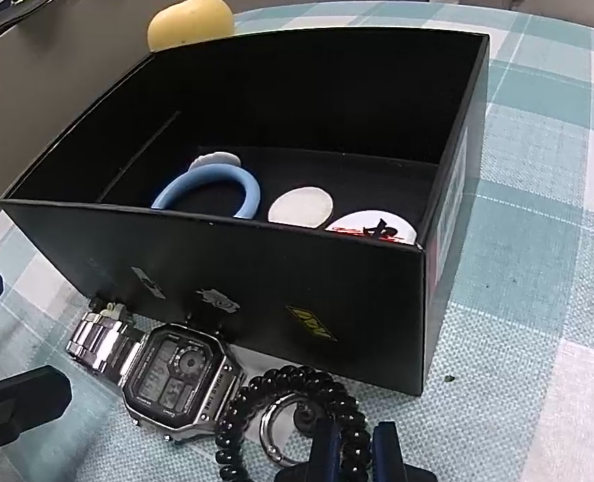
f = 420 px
The estimated depth of pixel (331, 359) from the camera is 13 cm.
The estimated depth of pixel (104, 478) from the camera is 13 cm.
The estimated depth of pixel (230, 276) from the camera is 11 cm.
The estimated depth of pixel (56, 296) from the camera is 21 cm.
The estimated depth of pixel (444, 90) from the camera is 16 cm.
The estimated depth of pixel (321, 121) from the camera is 20 cm.
